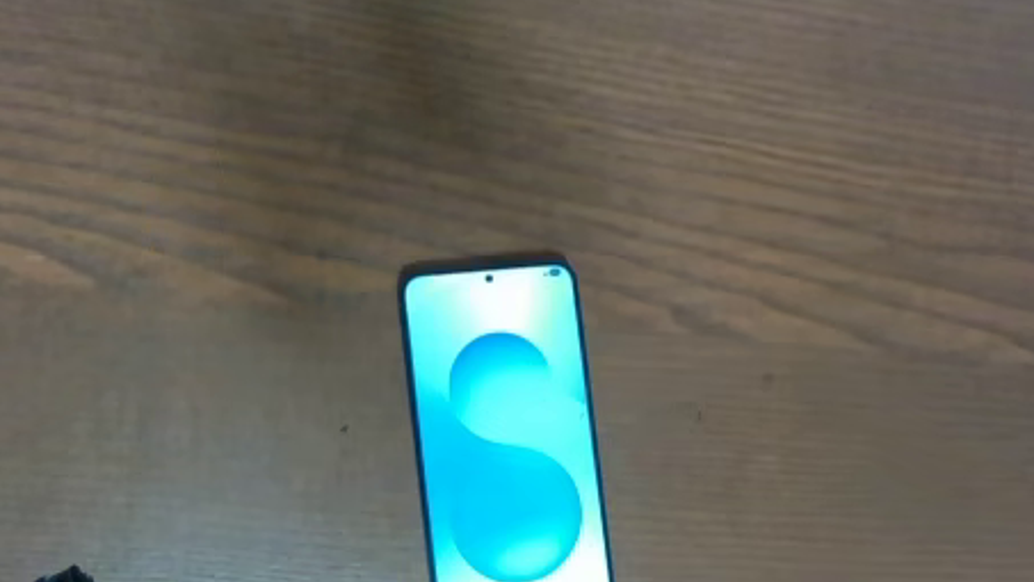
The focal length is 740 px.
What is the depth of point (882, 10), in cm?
36.1
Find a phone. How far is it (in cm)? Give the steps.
Pixel: (487, 306)
Edge pixels: (419, 464), (593, 444)
Apparent span = √((593 - 419)² + (464 - 444)²) = 175 px
Actual span ≈ 7.3 cm
Depth = focal length × actual span / apparent span = 740 × 7.3 / 175 = 30.9 cm
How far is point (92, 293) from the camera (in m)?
0.289
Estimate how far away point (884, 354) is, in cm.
34.6
